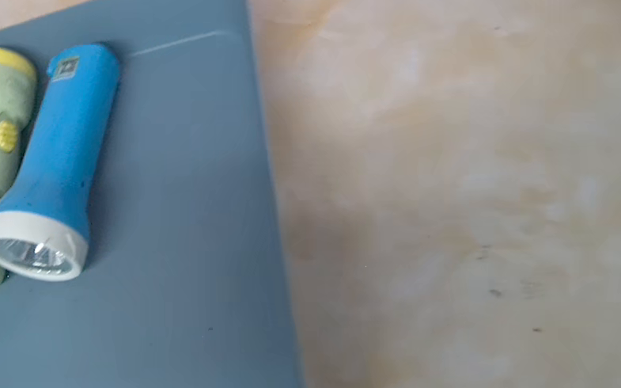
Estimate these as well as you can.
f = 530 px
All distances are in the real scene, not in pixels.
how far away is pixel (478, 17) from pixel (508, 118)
5.2cm
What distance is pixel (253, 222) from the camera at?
25.2cm
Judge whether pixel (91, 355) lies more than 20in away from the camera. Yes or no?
No
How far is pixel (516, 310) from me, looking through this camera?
23.4cm
